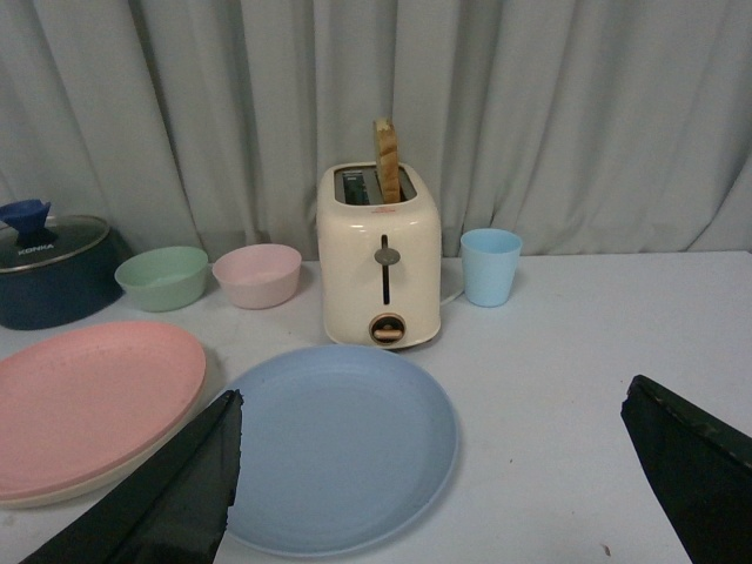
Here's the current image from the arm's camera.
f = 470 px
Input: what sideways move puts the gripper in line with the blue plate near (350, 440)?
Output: Left by 0.032m
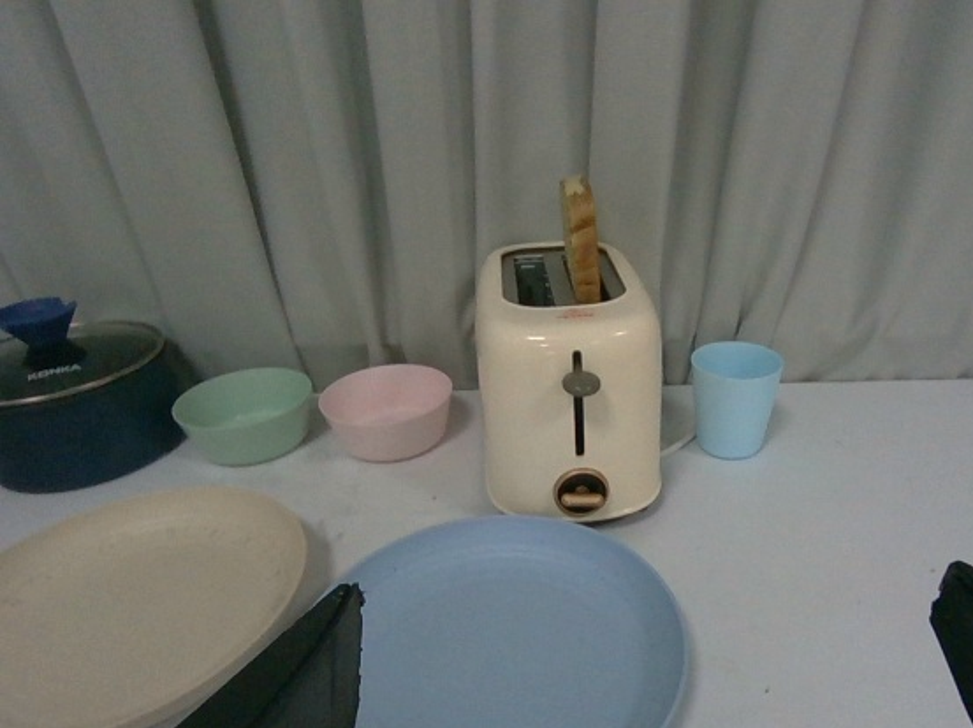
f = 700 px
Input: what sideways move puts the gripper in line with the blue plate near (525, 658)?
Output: Left by 0.032m
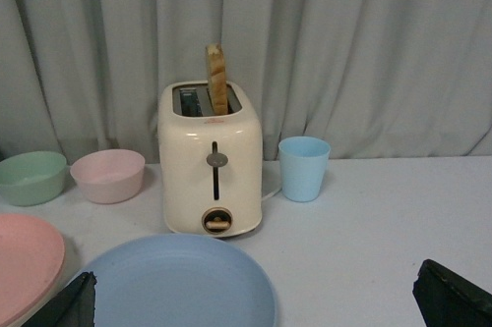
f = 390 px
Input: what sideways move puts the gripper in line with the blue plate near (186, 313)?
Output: Left by 0.032m
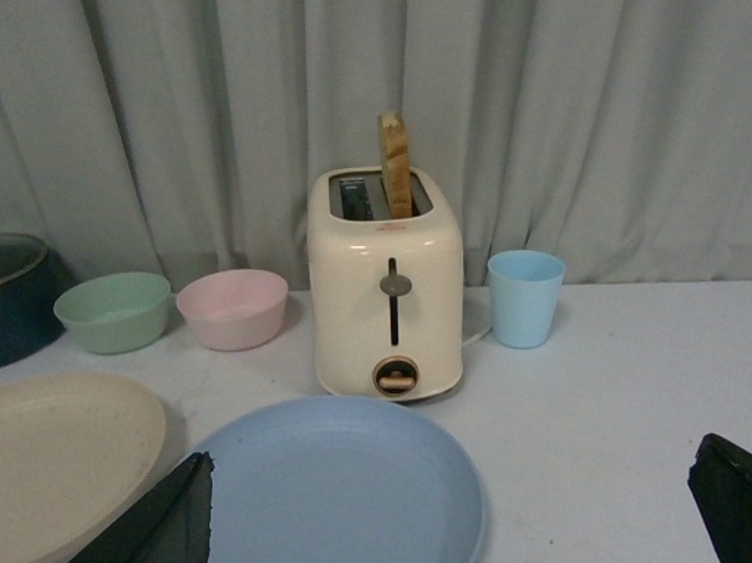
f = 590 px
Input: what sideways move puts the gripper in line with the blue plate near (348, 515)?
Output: Left by 0.032m
